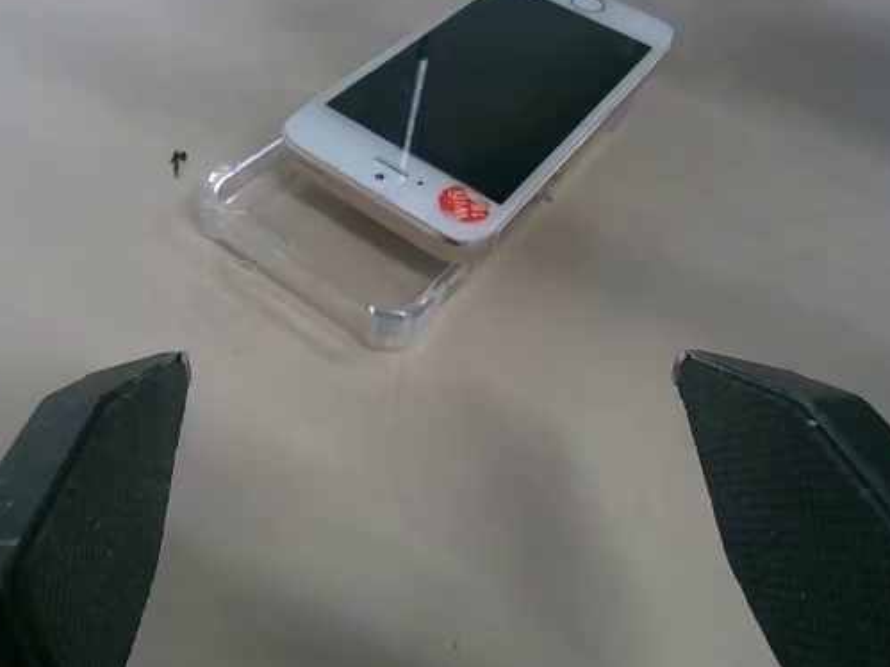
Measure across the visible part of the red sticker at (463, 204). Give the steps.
Real size: about 1.2 cm
Opposite edges: (440, 193), (488, 217)
Apparent size = sqrt((488 - 440)^2 + (217 - 193)^2) = 54 px
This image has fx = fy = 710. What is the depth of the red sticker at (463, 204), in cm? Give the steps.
Distance from the camera = focal length * real size / apparent size = 710 * 1.2 / 54 = 15.8 cm
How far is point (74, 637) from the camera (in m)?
0.063
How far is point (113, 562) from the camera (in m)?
0.072
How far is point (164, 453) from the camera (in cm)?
9.1
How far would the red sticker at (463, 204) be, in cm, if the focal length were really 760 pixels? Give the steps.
Distance from the camera = focal length * real size / apparent size = 760 * 1.2 / 54 = 16.9 cm
